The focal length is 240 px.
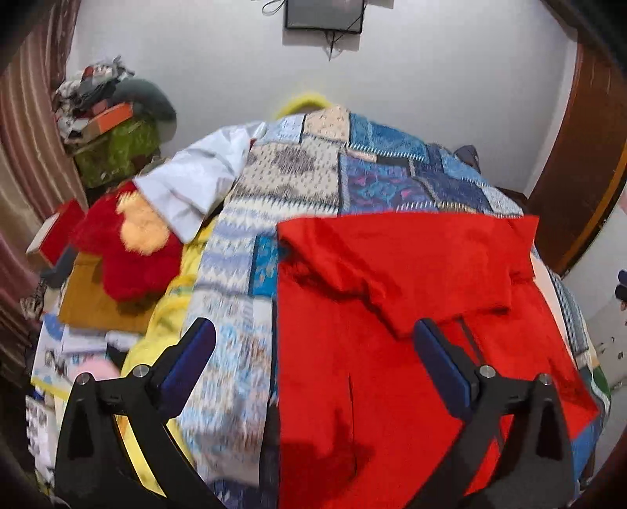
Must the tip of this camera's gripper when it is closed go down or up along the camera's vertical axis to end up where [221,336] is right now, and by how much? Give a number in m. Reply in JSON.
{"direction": "down", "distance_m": 0.065}

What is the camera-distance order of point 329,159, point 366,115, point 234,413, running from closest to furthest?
point 234,413
point 329,159
point 366,115

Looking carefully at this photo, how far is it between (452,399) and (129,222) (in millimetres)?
497

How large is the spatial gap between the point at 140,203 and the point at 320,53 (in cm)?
124.9

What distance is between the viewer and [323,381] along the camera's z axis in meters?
0.268

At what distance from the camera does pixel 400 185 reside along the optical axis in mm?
527

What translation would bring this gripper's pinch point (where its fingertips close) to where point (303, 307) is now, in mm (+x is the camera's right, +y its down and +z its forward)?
(-15, 42, 199)

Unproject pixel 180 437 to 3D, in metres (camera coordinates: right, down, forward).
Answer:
(-0.143, 0.199, 0.169)

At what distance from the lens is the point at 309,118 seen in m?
0.645

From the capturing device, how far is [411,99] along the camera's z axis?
1.198m

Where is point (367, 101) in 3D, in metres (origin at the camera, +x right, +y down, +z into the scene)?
(0.323, -0.913, 1.235)

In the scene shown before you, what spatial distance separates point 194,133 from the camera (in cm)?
130.8

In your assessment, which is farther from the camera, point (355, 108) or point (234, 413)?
point (355, 108)

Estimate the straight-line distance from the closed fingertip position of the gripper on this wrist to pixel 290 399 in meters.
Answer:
0.181

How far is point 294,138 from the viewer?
23.56 inches

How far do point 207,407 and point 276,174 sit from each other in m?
0.474

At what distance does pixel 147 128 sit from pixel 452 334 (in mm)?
1715

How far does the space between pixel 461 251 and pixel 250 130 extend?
64.9cm

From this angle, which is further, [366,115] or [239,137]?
[366,115]

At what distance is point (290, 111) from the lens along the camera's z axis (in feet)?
4.124

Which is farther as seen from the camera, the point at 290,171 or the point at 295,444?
the point at 290,171

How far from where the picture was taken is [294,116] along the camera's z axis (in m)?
0.658

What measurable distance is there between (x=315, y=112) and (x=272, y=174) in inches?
12.16

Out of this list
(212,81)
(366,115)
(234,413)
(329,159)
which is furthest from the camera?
(366,115)

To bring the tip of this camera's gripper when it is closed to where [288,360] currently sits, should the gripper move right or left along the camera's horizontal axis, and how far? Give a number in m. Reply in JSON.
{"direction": "left", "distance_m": 0.031}

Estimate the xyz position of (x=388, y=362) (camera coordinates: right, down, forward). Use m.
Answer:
(0.101, 0.152, 0.294)

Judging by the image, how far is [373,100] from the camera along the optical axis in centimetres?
122.3
